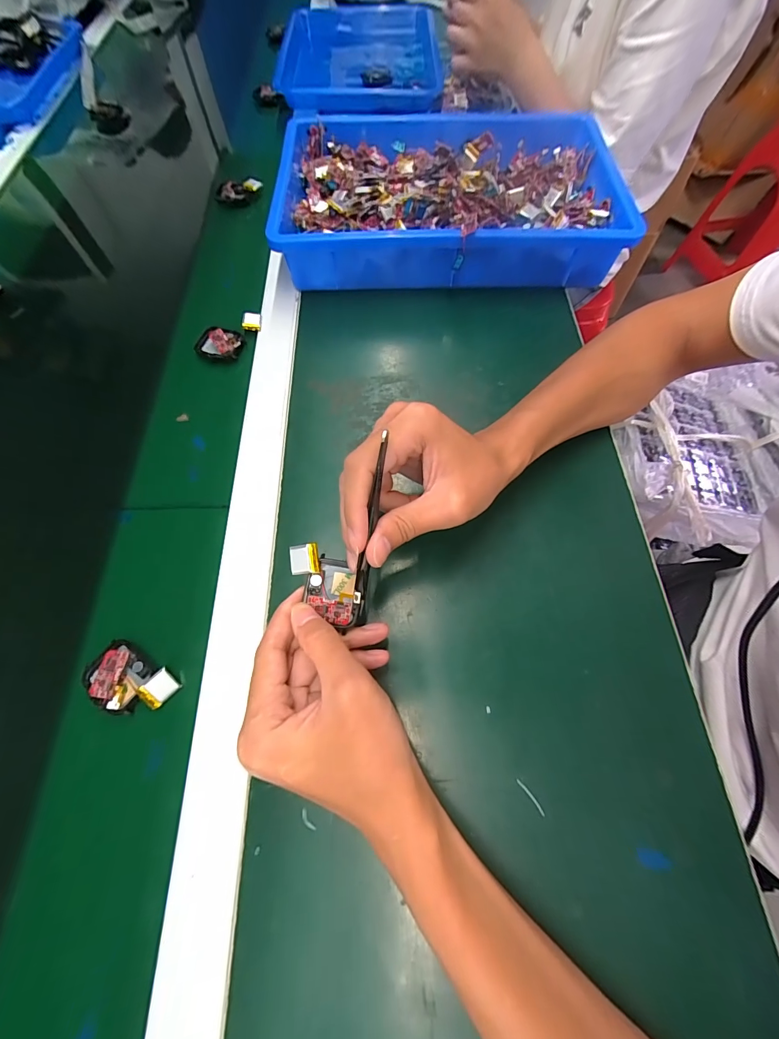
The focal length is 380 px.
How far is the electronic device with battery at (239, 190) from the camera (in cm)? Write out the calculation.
Opposite edges: (216, 194), (262, 188)
Actual size ≈ 6.3 cm
Size in pixels = √((262 − 216)² + (194 − 188)²) = 46 px
Distance = focal length × actual size / size in pixels = 380 × 6.3 / 46 = 52.0 cm
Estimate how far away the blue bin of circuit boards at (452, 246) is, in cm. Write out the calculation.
Opposite edges: (266, 222), (645, 219)
Actual size ≈ 44.9 cm
Size in pixels = √((645 − 266)² + (222 − 219)²) = 379 px
Distance = focal length × actual size / size in pixels = 380 × 44.9 / 379 = 45.0 cm
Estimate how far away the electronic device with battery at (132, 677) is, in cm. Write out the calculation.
Opposite edges: (102, 652), (160, 708)
Actual size ≈ 5.7 cm
Size in pixels = √((160 − 102)² + (708 − 652)²) = 81 px
Distance = focal length × actual size / size in pixels = 380 × 5.7 / 81 = 26.7 cm
